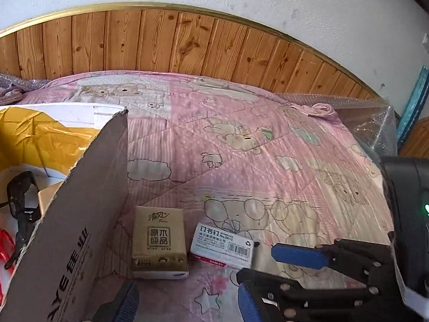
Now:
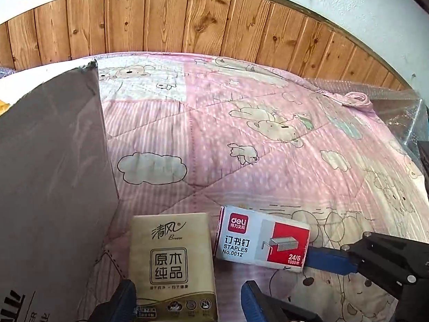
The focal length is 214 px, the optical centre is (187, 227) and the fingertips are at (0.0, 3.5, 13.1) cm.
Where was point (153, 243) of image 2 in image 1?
[149, 222]
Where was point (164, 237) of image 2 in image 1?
[156, 220]
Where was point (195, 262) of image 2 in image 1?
[175, 236]
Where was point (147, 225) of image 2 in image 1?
[145, 212]
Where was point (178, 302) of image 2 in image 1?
[165, 257]
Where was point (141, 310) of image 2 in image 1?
[141, 261]
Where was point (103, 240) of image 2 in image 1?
[118, 215]
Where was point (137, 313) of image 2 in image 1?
[138, 264]
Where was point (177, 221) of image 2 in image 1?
[164, 212]
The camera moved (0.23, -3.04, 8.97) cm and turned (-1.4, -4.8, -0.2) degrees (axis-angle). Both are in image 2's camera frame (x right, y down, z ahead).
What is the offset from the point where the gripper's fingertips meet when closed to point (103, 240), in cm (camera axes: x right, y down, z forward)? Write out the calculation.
Match in image 1: (118, 215)
Lens distortion: small
Corrected for the turn = (118, 215) rotated by (1.4, 4.8, 0.2) degrees = (137, 210)
Disparity in x = 137 - 103 = 34 px
Pixels from centre = 137 - 187 = -50 px
Depth = (focal length × move right - pixels from centre × move ahead) / disparity = (214 × 0.23 - (-50) × 8.97) / 34 = (49.22 - (-448.5)) / 34 = 497.72 / 34 = 14.6 cm
Right of the camera ≈ -6.1 cm
Down from the camera ≈ 0.9 cm
From the fingertips = (right, down, depth) - fingertips = (-6.1, 0.9, 14.6) - (0.0, 3.5, 13.1) = (-6.1, -2.6, 1.5) cm
Would the fingertips close on that exact spot? no
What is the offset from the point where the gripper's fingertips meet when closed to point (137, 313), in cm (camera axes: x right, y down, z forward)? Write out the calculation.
Match in image 1: (138, 264)
Lens distortion: too large to triangulate
Depth ≈ 11.1 cm
Right of the camera ≈ -2.8 cm
Down from the camera ≈ 4.8 cm
From the fingertips = (right, down, depth) - fingertips = (-2.8, 4.8, 11.1) - (0.0, 3.5, 13.1) = (-2.8, 1.3, -2.0) cm
Would the fingertips close on that exact spot? maybe
